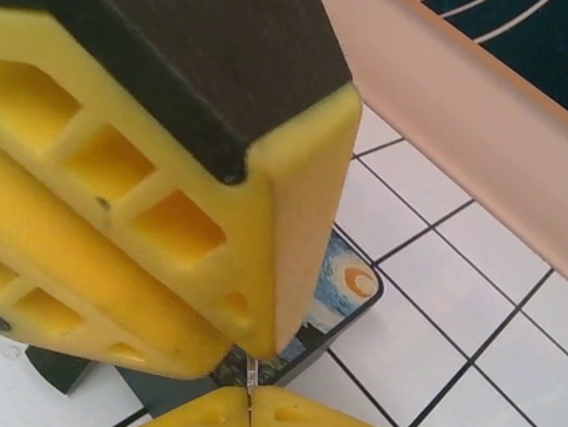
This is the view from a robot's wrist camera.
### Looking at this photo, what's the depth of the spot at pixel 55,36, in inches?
1.9 in

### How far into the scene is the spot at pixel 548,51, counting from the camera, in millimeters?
544 mm

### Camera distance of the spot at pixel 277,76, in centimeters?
6.2 cm

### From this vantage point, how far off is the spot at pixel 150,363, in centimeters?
8.6 cm

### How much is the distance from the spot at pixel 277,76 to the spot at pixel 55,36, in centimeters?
2.5 cm

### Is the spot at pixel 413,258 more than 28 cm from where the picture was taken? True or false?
true

